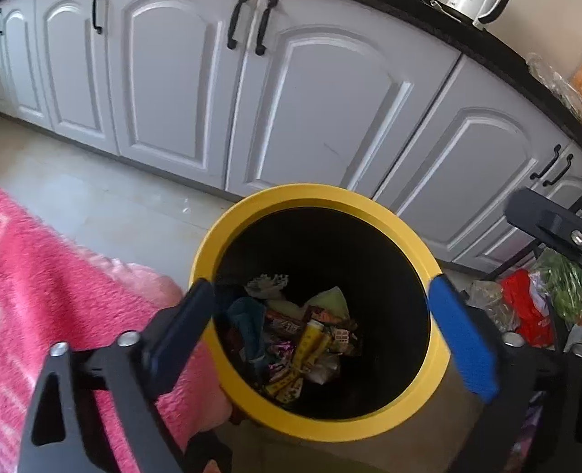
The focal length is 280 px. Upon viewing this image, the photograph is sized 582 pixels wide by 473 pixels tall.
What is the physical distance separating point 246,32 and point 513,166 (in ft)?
2.26

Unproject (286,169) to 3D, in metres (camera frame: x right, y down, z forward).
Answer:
(-0.013, -0.171, 0.703)

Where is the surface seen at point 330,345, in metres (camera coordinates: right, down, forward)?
(0.056, 0.163, 0.392)

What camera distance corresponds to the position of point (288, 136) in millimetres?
619

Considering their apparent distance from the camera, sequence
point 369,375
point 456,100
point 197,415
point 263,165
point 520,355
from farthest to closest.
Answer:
point 263,165 > point 456,100 > point 369,375 > point 197,415 > point 520,355

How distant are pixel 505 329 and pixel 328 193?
789 millimetres

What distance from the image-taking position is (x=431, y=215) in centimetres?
71.7

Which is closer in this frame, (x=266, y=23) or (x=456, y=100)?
(x=266, y=23)

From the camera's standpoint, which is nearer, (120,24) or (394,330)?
(394,330)

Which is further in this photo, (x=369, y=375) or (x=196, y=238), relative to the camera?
(x=196, y=238)

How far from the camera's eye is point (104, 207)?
2.592 ft

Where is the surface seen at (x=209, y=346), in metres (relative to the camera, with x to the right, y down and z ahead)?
(-0.065, 0.087, 0.202)

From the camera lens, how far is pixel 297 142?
24.74 inches

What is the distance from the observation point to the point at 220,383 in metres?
0.19

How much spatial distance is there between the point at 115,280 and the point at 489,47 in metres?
0.62

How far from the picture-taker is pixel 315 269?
1.379ft

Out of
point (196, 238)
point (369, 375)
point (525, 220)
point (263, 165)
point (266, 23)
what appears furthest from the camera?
point (196, 238)

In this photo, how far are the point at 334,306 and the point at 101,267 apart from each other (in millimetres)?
336

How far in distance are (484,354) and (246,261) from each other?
307mm

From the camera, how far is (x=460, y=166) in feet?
1.86

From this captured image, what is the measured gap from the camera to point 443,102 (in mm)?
454

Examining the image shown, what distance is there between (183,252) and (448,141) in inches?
30.33

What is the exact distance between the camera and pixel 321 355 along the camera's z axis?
0.38m
